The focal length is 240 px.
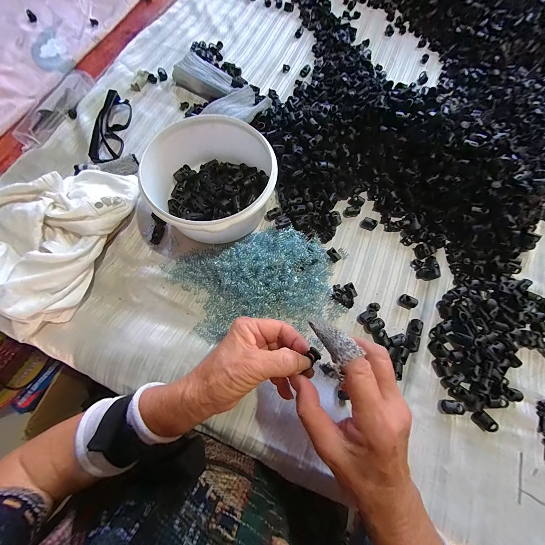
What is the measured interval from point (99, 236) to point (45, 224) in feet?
0.209

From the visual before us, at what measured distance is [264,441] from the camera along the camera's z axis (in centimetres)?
25.9

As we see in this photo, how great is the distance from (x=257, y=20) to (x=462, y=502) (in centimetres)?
83.8

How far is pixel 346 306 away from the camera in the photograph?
309 mm

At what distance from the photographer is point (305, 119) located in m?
0.351

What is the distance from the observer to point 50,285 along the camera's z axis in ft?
0.876

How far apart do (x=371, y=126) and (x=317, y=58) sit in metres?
0.239

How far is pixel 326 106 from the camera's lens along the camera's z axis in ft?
1.178

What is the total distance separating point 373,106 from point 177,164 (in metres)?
0.286

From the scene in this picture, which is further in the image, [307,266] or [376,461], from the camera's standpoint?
[307,266]

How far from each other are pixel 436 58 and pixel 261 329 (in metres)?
0.617

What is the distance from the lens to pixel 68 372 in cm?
55.1

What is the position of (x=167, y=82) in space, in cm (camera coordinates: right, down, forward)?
(-19.5, -35.1, 44.0)

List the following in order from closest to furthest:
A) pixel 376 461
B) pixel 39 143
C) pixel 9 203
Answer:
pixel 376 461 → pixel 9 203 → pixel 39 143

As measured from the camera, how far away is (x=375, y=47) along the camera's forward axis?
18.53 inches

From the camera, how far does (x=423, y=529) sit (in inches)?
6.76

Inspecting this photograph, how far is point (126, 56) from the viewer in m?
0.458

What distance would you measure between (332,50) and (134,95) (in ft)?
1.237

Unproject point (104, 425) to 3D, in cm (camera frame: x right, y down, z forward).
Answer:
(-15.0, 13.6, 21.2)

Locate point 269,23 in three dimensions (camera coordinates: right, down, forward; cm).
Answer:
(-0.6, -52.3, 49.9)

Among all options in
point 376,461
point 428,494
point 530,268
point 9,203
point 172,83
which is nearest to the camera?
point 376,461

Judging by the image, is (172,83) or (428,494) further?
(172,83)

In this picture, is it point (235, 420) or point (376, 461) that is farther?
point (235, 420)
